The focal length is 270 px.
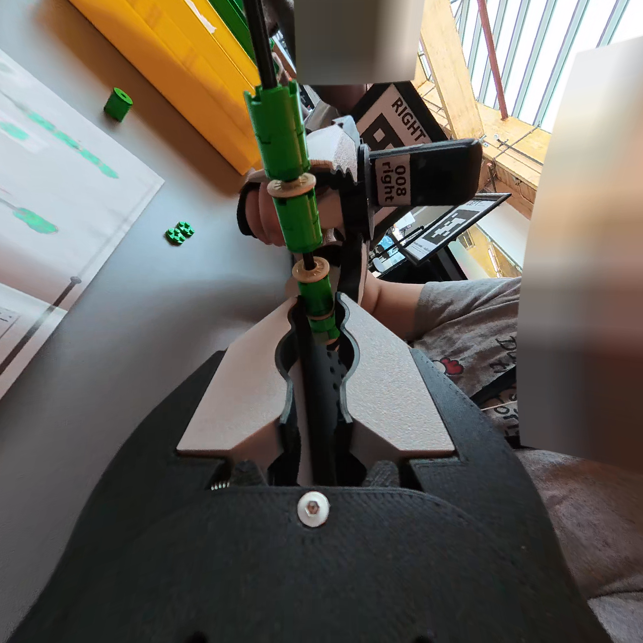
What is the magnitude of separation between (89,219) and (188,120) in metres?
0.303

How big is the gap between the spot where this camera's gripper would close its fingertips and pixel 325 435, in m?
0.154

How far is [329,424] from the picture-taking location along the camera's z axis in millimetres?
259

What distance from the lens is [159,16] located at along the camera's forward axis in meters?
0.317

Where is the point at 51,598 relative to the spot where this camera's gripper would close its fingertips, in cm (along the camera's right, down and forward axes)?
(-4.3, 5.9, -10.9)

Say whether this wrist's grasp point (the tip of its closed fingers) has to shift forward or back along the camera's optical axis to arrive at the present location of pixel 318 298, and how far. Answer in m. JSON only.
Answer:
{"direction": "back", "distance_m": 0.024}

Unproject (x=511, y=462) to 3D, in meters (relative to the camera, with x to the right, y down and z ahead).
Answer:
(0.043, 0.032, 0.061)

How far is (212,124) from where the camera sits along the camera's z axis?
0.397 metres

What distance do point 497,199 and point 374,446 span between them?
96.2 centimetres

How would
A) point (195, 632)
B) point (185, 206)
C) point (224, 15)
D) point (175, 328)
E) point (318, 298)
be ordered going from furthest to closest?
1. point (224, 15)
2. point (185, 206)
3. point (175, 328)
4. point (318, 298)
5. point (195, 632)

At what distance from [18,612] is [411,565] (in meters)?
0.142

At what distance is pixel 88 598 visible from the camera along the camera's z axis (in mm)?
41

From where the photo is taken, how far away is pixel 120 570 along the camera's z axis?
0.043 m

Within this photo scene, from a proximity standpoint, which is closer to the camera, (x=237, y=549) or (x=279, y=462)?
(x=237, y=549)

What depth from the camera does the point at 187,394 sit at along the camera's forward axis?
3.09 inches

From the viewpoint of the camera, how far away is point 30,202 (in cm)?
16.2

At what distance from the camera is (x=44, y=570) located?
101 mm

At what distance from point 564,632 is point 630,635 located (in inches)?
11.89

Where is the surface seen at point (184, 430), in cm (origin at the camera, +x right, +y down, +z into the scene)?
(-3.5, 2.8, 6.9)

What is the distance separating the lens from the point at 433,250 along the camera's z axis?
85.4 centimetres

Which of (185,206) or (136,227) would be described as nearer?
(136,227)

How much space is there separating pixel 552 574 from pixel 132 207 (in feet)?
0.992

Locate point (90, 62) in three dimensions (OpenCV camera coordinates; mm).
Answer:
(-243, -272, 283)

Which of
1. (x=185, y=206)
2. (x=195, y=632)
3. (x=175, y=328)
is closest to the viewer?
(x=195, y=632)

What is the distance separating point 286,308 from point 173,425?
0.208 ft

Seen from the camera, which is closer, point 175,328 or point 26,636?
point 26,636

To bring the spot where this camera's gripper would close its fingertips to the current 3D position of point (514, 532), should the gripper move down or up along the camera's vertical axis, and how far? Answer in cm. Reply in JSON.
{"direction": "down", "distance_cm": 5.4}
